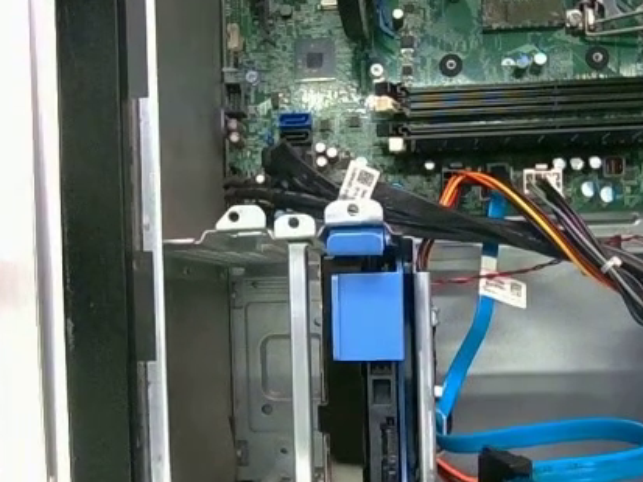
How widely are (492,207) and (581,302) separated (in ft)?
0.298

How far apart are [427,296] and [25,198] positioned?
27.8 centimetres

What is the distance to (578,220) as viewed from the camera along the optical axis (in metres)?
0.263

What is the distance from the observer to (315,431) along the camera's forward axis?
7.43 inches

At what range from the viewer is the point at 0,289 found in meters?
0.371

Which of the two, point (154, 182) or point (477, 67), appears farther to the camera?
point (477, 67)

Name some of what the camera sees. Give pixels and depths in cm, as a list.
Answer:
- grey metal drive cage (259, 367): 34.0 cm

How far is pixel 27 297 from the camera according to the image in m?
0.368

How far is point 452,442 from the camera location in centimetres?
23.0

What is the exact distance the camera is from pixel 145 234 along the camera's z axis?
0.599 ft

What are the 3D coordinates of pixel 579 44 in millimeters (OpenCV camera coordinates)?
(134, -102, 320)

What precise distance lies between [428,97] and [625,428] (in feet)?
0.630

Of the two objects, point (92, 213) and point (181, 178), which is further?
point (181, 178)

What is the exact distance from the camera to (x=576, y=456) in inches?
12.66

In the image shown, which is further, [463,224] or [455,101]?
[455,101]

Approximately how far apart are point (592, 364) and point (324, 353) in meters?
0.201

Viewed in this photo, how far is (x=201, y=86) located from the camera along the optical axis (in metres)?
0.298

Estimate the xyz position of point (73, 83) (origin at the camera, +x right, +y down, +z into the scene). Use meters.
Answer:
(-0.069, -0.044, 0.182)
